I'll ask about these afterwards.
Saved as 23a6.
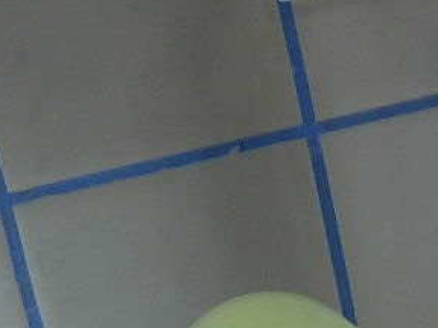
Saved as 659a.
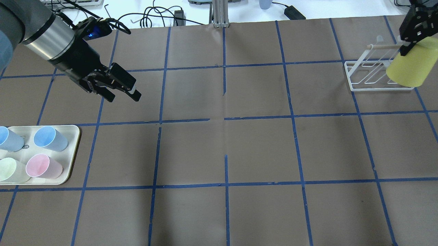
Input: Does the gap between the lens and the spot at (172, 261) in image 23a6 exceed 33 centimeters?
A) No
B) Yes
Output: B
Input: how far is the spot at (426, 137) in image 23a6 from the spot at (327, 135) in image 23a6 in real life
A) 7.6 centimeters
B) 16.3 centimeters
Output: A
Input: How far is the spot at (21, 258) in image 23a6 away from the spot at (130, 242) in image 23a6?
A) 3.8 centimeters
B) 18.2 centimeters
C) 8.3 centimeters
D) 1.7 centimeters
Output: C
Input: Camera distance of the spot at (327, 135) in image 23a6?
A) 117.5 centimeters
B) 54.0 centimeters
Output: B
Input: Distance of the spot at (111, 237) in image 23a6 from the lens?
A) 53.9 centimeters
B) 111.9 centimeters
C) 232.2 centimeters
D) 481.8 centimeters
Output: A
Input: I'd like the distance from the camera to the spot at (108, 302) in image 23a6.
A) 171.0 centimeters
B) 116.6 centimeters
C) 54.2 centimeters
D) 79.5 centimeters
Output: C
